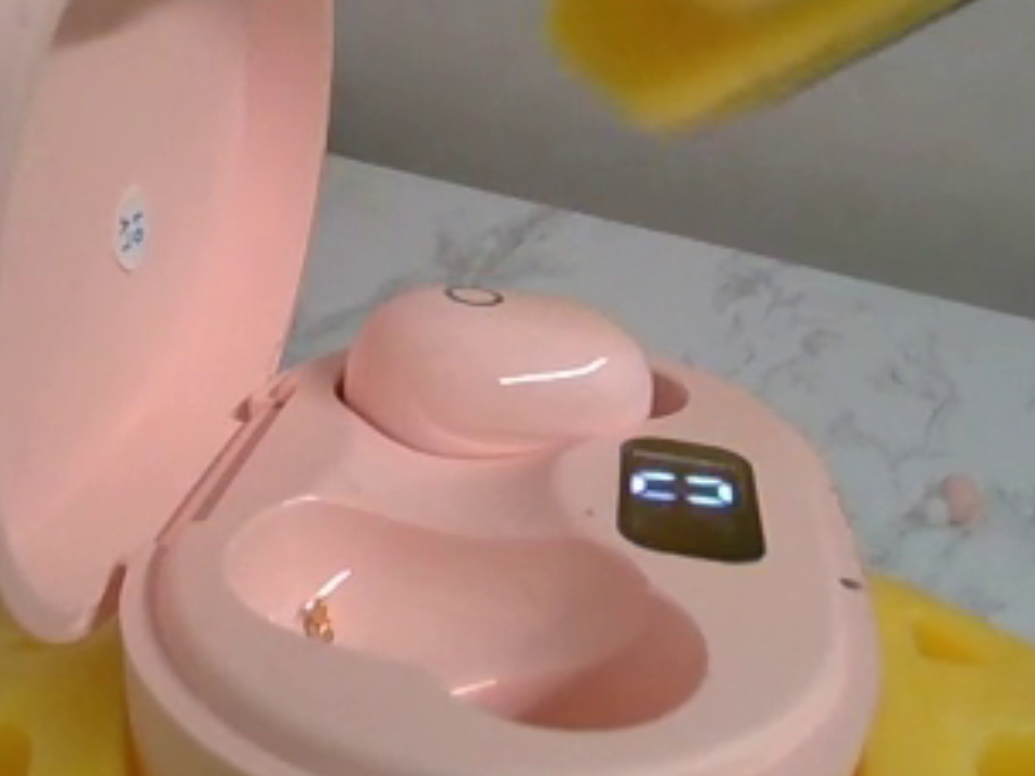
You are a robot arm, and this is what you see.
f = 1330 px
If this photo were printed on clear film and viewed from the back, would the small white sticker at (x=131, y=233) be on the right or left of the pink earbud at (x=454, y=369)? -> right
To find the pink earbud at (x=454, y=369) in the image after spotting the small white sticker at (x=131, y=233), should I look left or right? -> right
